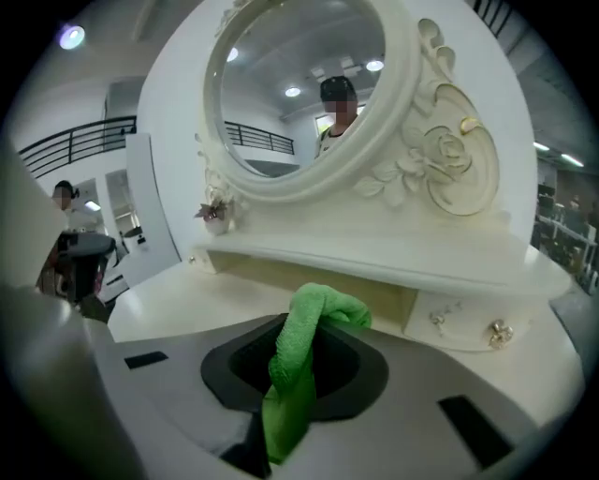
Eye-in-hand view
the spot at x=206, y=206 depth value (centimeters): 29.9
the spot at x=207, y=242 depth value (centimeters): 28.3
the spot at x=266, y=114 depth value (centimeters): 348.7
